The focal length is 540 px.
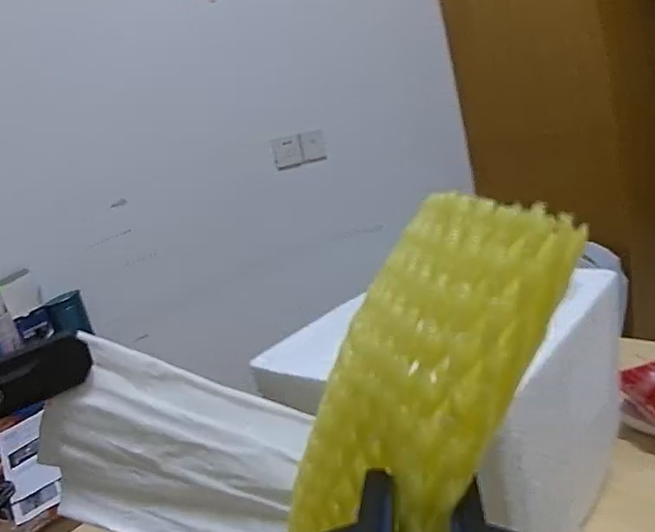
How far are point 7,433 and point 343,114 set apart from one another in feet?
3.93

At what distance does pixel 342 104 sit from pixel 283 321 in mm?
648

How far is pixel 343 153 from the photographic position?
1540mm

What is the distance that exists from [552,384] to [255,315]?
3.835ft

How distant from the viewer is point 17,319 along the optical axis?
0.92 meters

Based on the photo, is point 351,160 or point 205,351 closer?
point 205,351

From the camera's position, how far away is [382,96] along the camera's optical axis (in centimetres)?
162.6

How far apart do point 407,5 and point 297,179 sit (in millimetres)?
785

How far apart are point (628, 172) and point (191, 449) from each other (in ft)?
5.74

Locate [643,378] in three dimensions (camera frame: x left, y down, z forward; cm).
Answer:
(-25.2, 8.5, 36.9)

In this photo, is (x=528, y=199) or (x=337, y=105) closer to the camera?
(x=337, y=105)

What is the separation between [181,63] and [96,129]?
26.8cm

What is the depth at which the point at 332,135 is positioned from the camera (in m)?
1.51

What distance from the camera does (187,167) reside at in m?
1.24

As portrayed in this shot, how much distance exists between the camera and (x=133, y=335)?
1.15 meters

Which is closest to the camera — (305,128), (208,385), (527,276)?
(527,276)

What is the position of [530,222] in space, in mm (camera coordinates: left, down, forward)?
(-39, -9, 98)

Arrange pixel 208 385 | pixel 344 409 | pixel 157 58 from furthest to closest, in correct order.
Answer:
pixel 157 58
pixel 208 385
pixel 344 409

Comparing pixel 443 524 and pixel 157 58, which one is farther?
pixel 157 58

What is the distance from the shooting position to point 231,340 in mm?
1321

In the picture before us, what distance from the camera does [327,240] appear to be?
59.59 inches

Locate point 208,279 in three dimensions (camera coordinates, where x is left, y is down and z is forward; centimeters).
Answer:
(28.8, 2.7, 128.1)

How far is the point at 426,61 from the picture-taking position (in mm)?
1760
